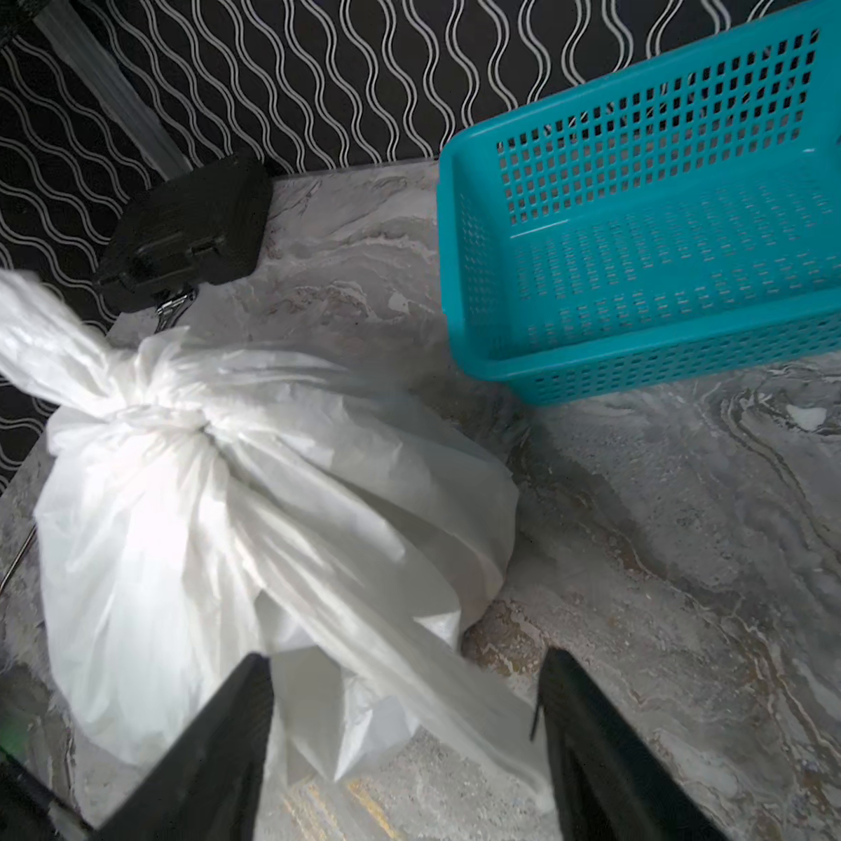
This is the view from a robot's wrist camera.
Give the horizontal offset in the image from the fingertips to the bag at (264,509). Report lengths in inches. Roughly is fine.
left 2
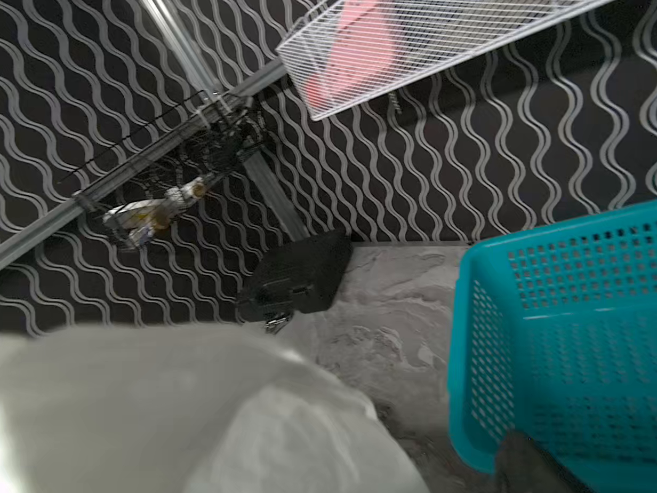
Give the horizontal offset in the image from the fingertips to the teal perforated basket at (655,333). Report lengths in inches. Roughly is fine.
right 13
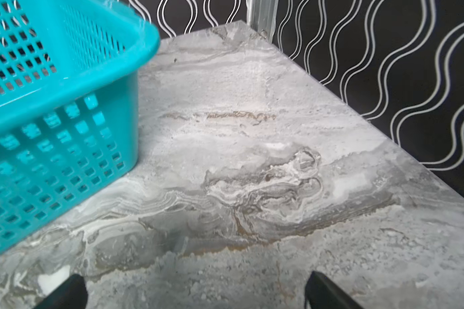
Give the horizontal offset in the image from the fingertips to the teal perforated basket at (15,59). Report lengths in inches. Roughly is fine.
left 9
